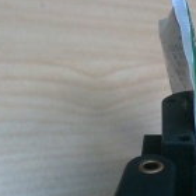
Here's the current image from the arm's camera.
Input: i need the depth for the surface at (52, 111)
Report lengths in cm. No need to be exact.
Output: 17 centimetres.
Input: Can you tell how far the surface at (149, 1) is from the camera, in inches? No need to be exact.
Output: 10 inches.
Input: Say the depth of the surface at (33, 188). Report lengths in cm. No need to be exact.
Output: 15 centimetres.
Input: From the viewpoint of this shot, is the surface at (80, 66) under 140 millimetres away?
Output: Nope.
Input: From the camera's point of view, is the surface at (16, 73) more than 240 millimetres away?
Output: Nope.
